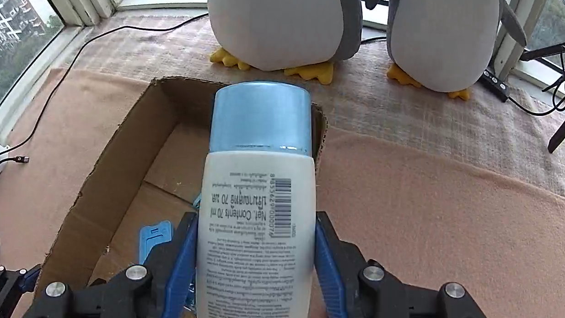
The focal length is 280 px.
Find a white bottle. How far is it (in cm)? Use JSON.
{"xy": [255, 241], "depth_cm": 8.9}
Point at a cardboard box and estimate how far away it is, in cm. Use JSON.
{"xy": [115, 167], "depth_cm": 22.6}
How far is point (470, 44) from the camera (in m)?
0.203
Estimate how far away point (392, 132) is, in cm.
25.7
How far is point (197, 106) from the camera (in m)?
0.266
